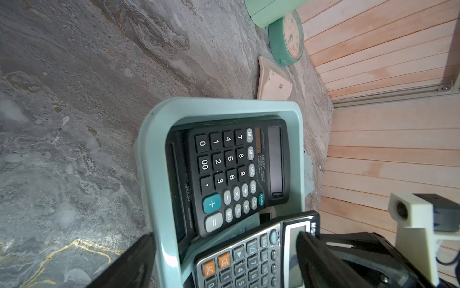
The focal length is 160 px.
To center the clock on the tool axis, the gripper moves 14.2 centimeters to the right and 15.0 centimeters up.
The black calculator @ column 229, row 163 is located 9.7 centimeters from the end effector's fingertips.
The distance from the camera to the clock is 38.3 centimeters.
